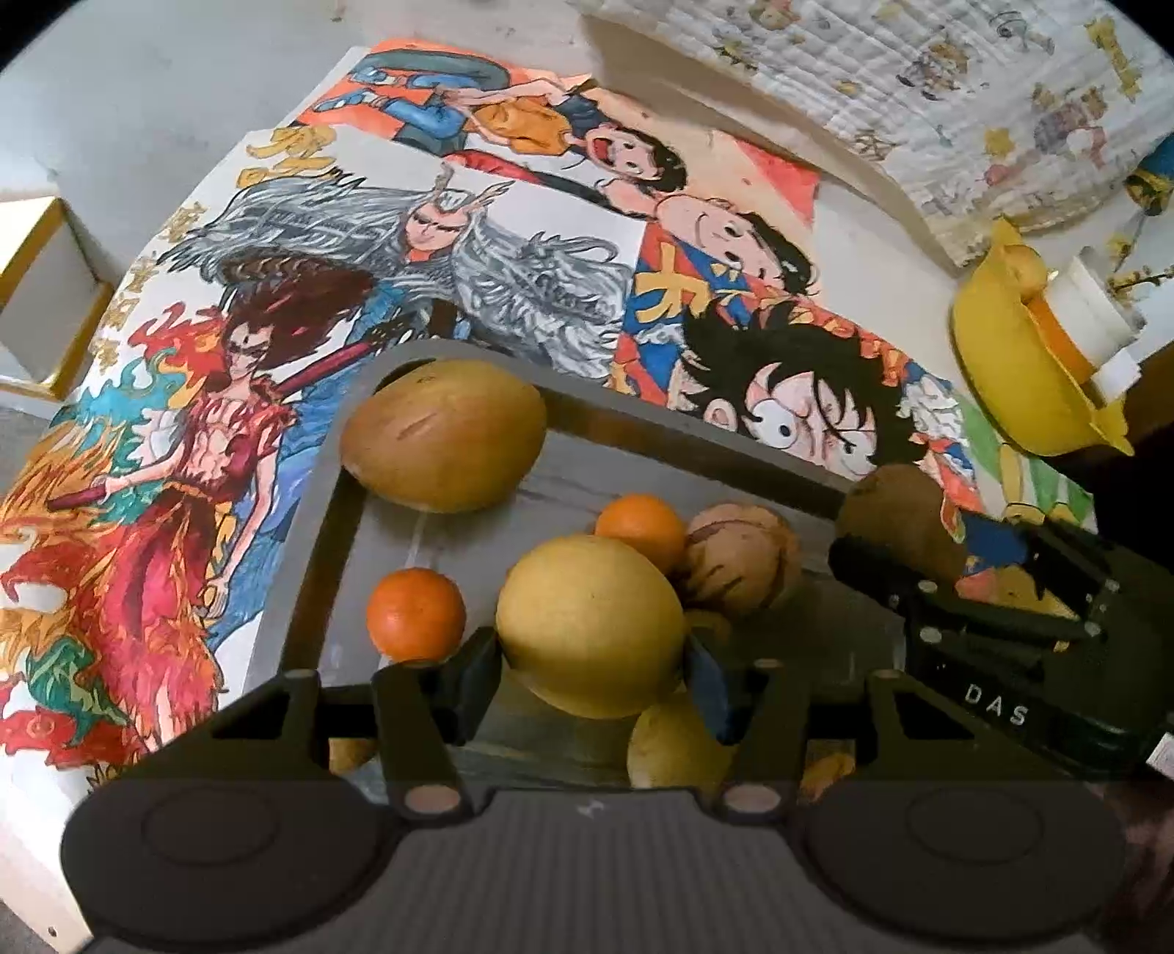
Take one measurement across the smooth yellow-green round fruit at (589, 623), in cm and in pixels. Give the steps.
Actual size ≈ 5.1 cm
Edges: (578, 715), (601, 537)
Apparent size = √((601 - 578)² + (715 - 537)²) = 179 px
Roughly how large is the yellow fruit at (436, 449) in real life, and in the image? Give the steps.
Actual size ≈ 5.4 cm
Edges: (408, 505), (481, 361)
Apparent size = √((481 - 408)² + (505 - 361)²) = 161 px
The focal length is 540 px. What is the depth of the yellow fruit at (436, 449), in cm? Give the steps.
Distance from the camera = focal length · actual size / apparent size = 540 · 5.4 / 161 = 18.1 cm
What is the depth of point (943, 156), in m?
0.283
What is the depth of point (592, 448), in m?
0.234
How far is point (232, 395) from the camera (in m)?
0.189
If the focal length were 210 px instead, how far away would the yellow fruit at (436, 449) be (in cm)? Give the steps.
Distance from the camera = focal length · actual size / apparent size = 210 · 5.4 / 161 = 7.0 cm
